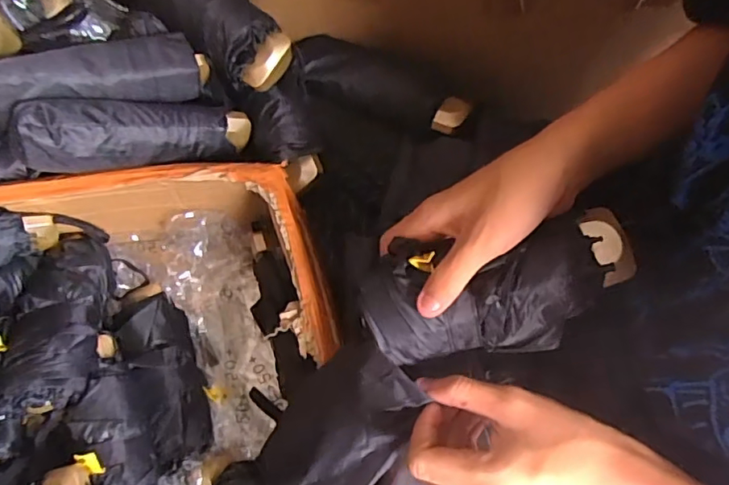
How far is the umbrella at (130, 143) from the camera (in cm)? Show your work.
Edges: (9, 139), (251, 130)
True size ~ 19.5 cm
Apparent size = sqrt((251 - 9)**2 + (139 - 130)**2) = 242 px
Focal length ~ 540 px
Distance = focal length * true size / apparent size = 540 * 19.5 / 242 = 43.5 cm
